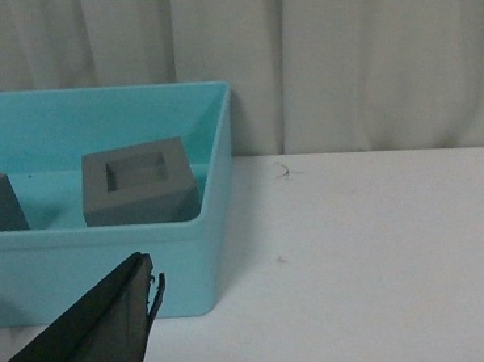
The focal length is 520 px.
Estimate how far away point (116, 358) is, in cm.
8.4
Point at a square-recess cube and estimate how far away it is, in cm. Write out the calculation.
Location: (139, 182)
Opposite edges: (84, 196), (193, 176)
Span in pixels = sqrt((193 - 84)^2 + (196 - 176)^2) = 111 px
Physical span ≈ 8.7 cm
Depth = focal length * physical span / span in pixels = 520 * 8.7 / 111 = 40.8 cm
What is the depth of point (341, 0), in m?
0.51
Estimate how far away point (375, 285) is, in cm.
44.3
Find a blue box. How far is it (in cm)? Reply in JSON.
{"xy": [17, 277], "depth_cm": 37.6}
